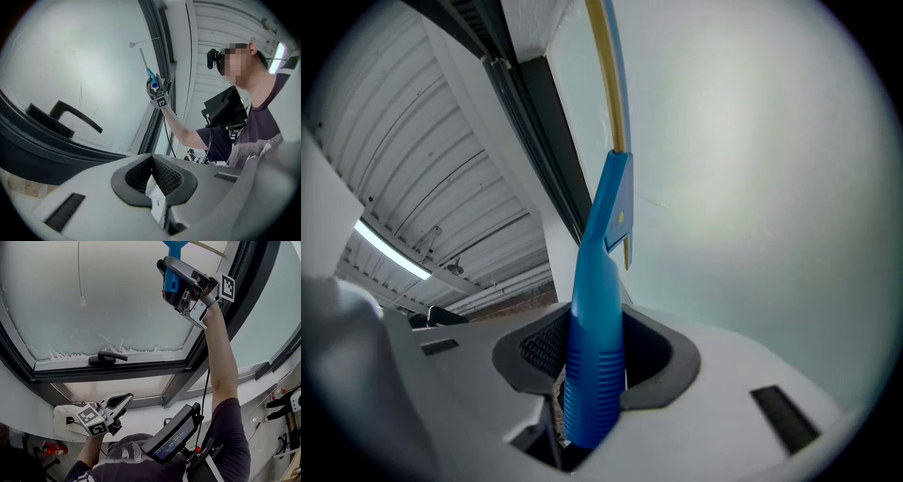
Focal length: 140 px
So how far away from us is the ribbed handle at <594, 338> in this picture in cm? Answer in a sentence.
From the viewpoint of this photo, the ribbed handle at <594, 338> is 7.2 cm away.
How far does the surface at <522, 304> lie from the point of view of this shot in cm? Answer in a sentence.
The distance from the camera to the surface at <522, 304> comes out to 191.2 cm.
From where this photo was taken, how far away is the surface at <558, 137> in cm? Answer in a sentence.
In camera coordinates, the surface at <558, 137> has a depth of 26.3 cm.
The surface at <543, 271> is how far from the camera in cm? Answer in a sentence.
The camera depth at the surface at <543, 271> is 174.5 cm.
